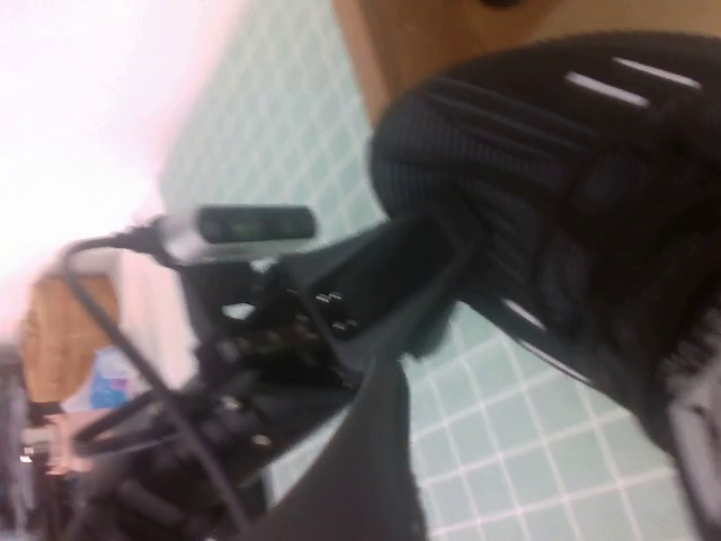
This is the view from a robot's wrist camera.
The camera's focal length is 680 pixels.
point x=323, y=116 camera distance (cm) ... 69.5
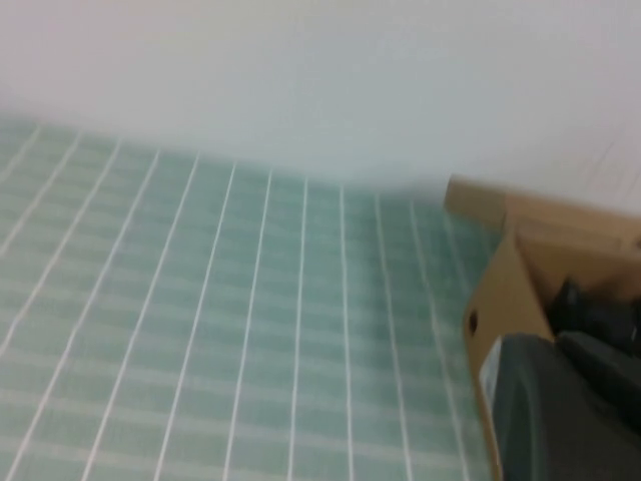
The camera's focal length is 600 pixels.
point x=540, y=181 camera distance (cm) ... 77.5
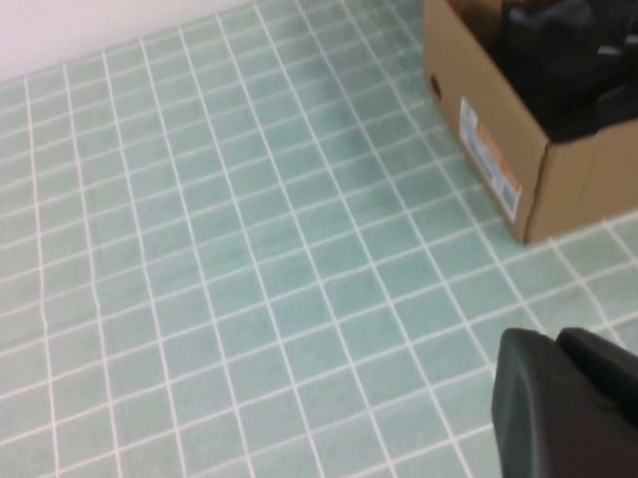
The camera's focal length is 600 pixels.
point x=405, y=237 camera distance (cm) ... 51.2
